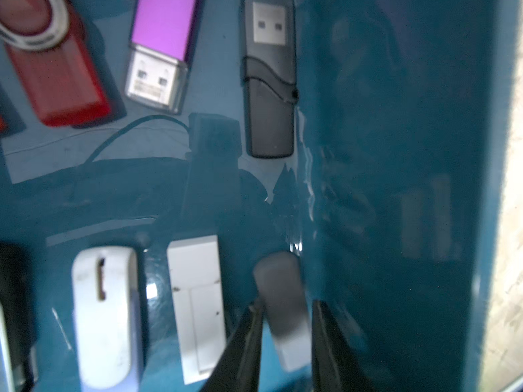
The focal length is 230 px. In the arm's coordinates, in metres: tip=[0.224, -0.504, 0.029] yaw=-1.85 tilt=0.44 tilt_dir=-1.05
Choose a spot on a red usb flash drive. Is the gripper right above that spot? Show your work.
Red usb flash drive: at (34, 20)
Going straight down, the gripper lands at: (289, 308)
Gap right in the image ~ -0.072 m
Gap up in the image ~ 0.097 m
Image right, in the arm's axes = (cos(yaw), sin(yaw)) = (cos(-1.85), sin(-1.85)) = (-0.276, -0.961)
Image up, in the arm's axes = (-sin(yaw), cos(yaw)) = (0.961, -0.276)
Move = gap right * image right + gap up * image up = -0.072 * (-0.276, -0.961) + 0.097 * (0.961, -0.276) = (0.113, 0.042) m
Goal = tip + move = (0.224, -0.504) + (0.113, 0.042) = (0.337, -0.462) m
Length of the move = sqrt(0.113**2 + 0.042**2) = 0.121 m
Lined up (within 0.02 m)? 0.121 >= 0.02, so no
